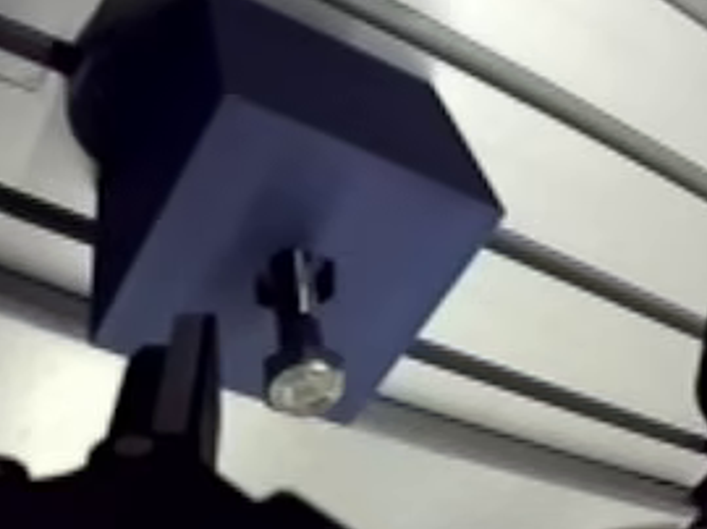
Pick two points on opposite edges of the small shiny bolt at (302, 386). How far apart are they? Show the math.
Actual span: about 1.6 cm
Endpoints: (268, 386), (344, 386)
Apparent span = 344 - 268 = 76 px
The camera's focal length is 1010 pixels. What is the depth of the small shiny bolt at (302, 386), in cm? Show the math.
Depth = focal length * actual span / apparent span = 1010 * 1.6 / 76 = 21.3 cm
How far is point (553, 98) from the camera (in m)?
0.307
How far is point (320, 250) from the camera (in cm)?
23.2
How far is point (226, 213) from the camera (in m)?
0.223
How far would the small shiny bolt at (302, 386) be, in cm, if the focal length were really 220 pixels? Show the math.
Depth = focal length * actual span / apparent span = 220 * 1.6 / 76 = 4.6 cm
